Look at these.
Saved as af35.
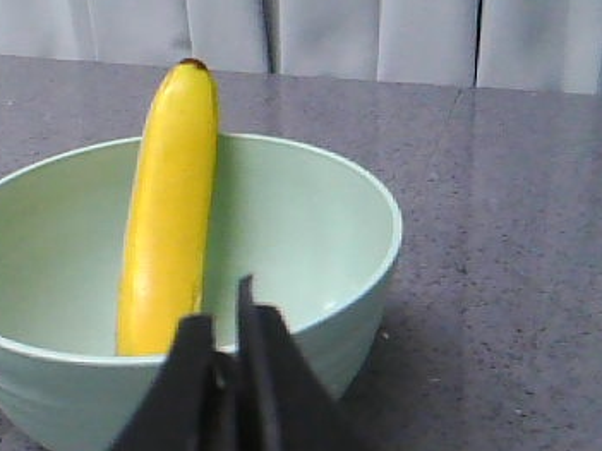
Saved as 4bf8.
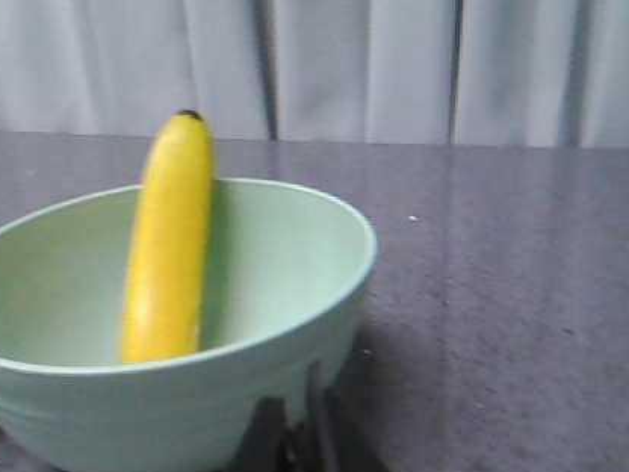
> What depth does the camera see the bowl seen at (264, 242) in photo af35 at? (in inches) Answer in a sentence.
It's 17.8 inches away.
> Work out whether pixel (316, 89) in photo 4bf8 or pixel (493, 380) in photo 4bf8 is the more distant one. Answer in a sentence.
I'd go with pixel (316, 89) in photo 4bf8.
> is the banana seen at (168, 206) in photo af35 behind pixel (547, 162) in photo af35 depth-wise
No
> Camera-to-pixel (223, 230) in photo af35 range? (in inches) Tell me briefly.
Estimated at 17.9 inches.
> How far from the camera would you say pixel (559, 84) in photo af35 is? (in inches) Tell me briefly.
Somewhere near 30.9 inches.
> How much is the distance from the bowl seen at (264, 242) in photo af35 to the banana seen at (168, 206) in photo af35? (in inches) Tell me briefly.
Roughly 2.7 inches in a straight line.
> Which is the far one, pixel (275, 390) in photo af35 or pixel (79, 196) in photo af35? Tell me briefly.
Probably pixel (79, 196) in photo af35.
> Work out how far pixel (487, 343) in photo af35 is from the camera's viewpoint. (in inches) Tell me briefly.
Depth: 17.6 inches.
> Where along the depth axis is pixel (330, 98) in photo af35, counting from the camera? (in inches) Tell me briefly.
Approximately 30.6 inches.
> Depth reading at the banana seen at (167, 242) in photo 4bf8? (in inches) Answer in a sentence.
The camera is 15.2 inches from the banana seen at (167, 242) in photo 4bf8.
